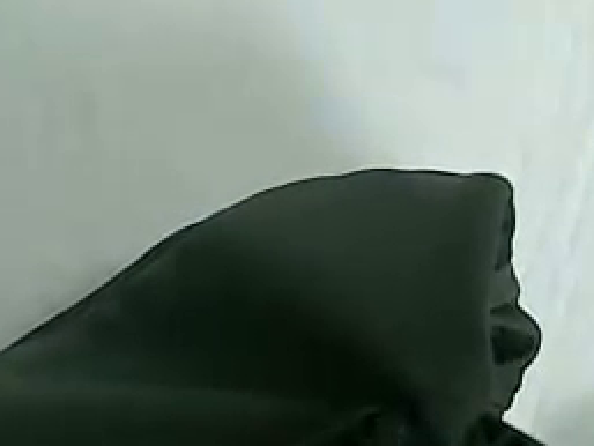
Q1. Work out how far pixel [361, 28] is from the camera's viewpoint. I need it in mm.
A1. 257 mm

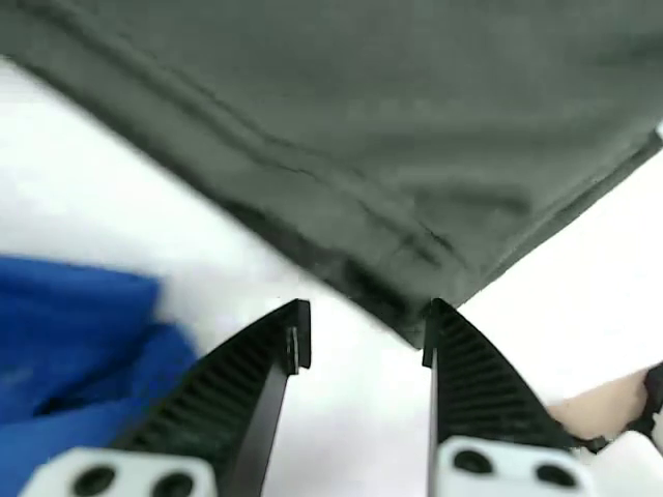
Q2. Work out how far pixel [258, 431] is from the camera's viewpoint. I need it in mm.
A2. 93 mm

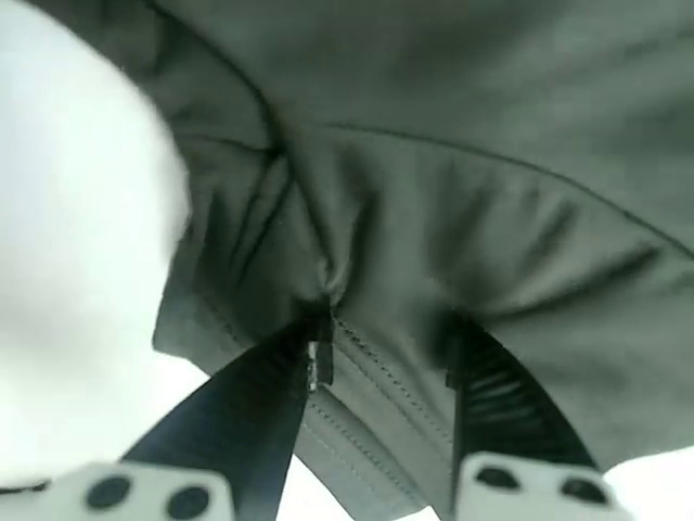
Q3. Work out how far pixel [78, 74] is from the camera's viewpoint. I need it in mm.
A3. 101 mm

